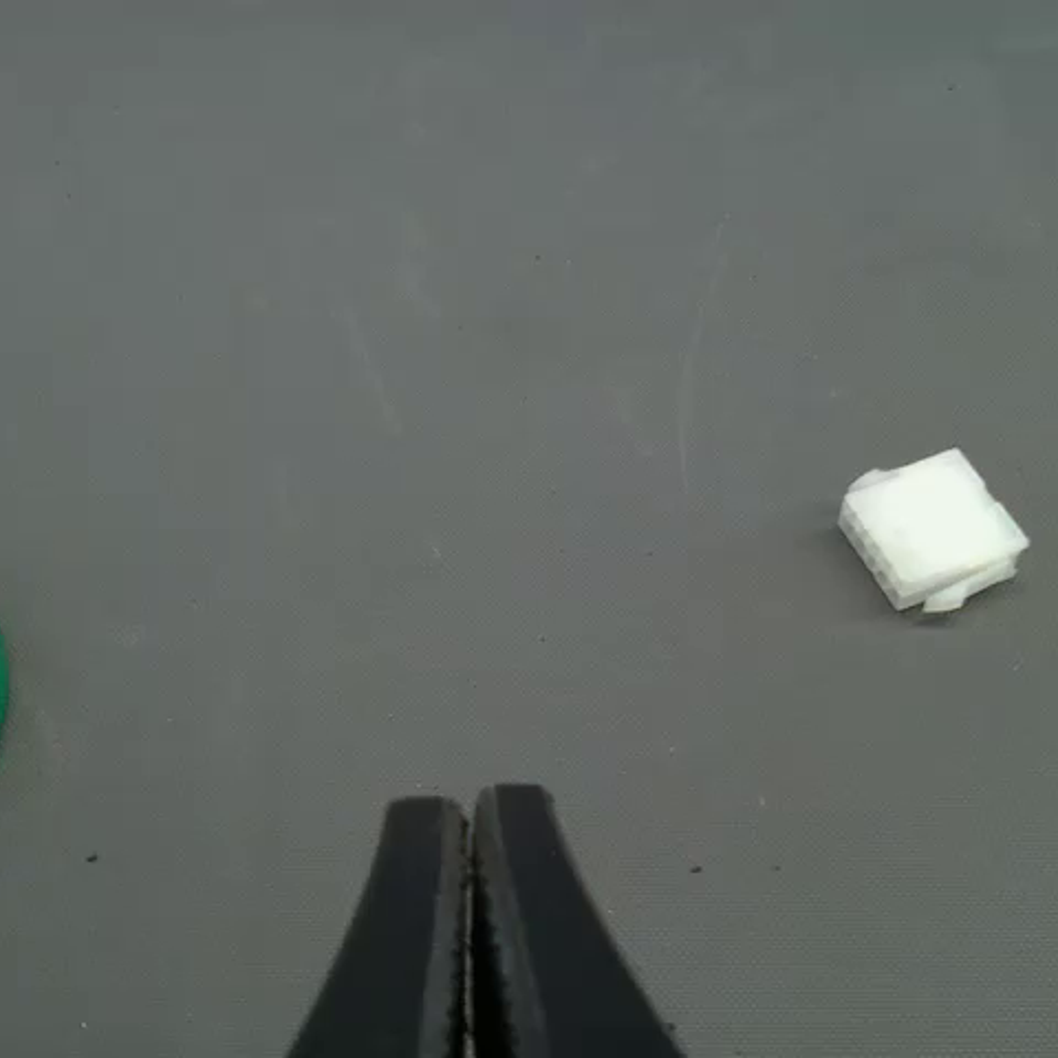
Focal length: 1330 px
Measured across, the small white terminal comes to 2.6 cm.
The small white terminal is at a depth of 24.8 cm.
